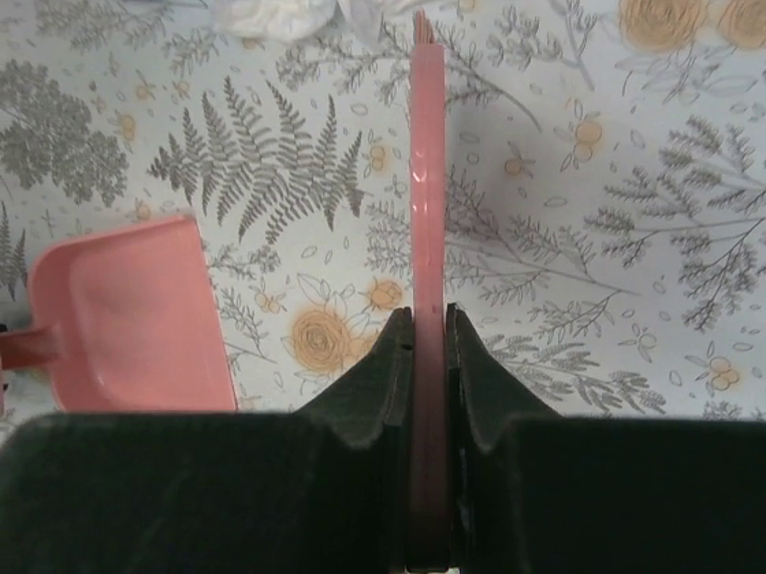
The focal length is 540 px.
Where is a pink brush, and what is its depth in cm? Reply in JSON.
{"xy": [430, 477], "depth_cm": 10.4}
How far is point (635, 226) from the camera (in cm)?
27.5
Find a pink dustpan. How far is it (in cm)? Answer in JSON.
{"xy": [126, 334], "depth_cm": 38.6}
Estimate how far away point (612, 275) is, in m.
0.28
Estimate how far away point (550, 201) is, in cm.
28.6
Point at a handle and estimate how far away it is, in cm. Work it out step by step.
Location: (32, 347)
Edge pixels: (26, 329), (31, 366)
Apparent size = √((31 - 26)² + (366 - 329)²) = 37 px
Real size ≈ 2.7 cm
Depth = focal length · real size / apparent size = 540 · 2.7 / 37 = 39.4 cm
